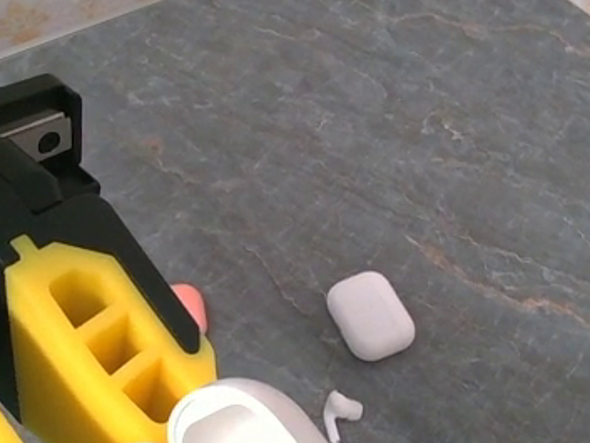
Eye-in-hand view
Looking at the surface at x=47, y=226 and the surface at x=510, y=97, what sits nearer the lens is the surface at x=47, y=226.
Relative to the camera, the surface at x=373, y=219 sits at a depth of 488 millimeters.
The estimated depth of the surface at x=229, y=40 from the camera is 622 millimeters.
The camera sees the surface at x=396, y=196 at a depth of 502 millimeters.
